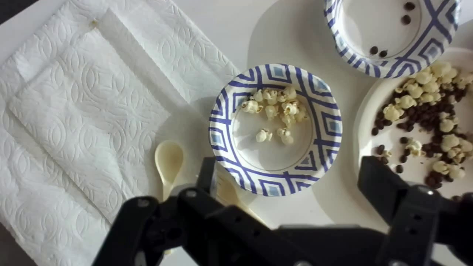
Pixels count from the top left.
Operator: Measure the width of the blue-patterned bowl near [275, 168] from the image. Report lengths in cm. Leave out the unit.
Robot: 14.7
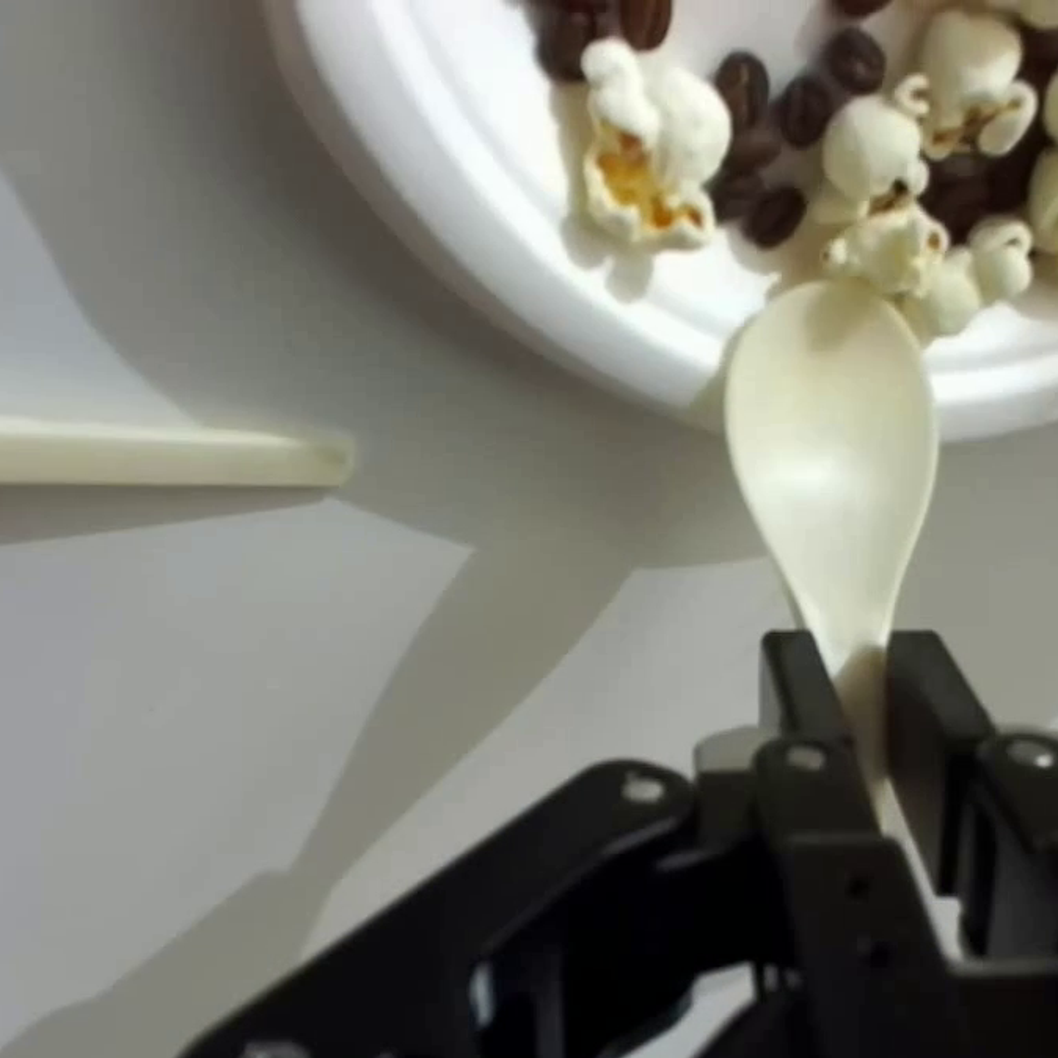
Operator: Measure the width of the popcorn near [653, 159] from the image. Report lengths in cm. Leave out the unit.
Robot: 2.0
